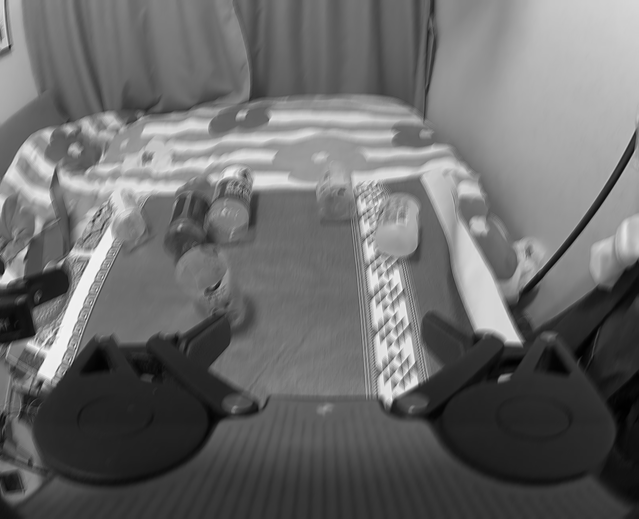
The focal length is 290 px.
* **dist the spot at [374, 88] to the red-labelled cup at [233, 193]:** 129.1 cm.
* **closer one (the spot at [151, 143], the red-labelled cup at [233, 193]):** The red-labelled cup at [233, 193].
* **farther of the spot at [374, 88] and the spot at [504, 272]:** The spot at [374, 88].
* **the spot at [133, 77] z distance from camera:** 117.6 cm.
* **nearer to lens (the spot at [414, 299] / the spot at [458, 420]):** The spot at [458, 420].
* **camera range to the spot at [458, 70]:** 99.5 cm.
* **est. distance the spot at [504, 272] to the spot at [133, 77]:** 182.0 cm.
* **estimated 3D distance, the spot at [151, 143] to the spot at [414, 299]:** 121.5 cm.
